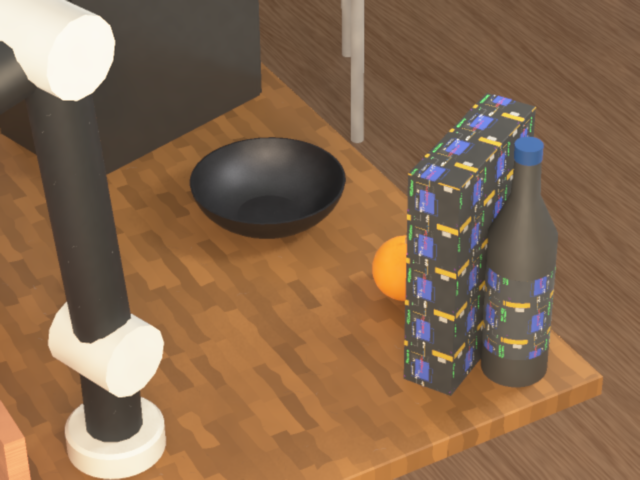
The distance from the box @ column 456, row 239 to the bottle @ column 520, row 277 is 0.3 ft.
Of the two, point column 235, row 58 and the box @ column 456, row 239, the farther is point column 235, row 58.
The distance from point column 235, row 58 to the bowl @ column 267, row 186 is 0.7 ft.
In this image, the bowl @ column 267, row 186 is behind the bottle @ column 520, row 277 by roughly 1.4 ft.
Relative to the camera, point column 420, row 357 sits at a depth of 6.5 ft.
Point column 129, row 274 lies at a distance from point column 115, row 425 of about 1.1 ft.
The camera is separated from point column 115, row 425 by 6.1 ft.
The actual distance between point column 508, row 294 and point column 420, row 357 is close to 0.4 ft.
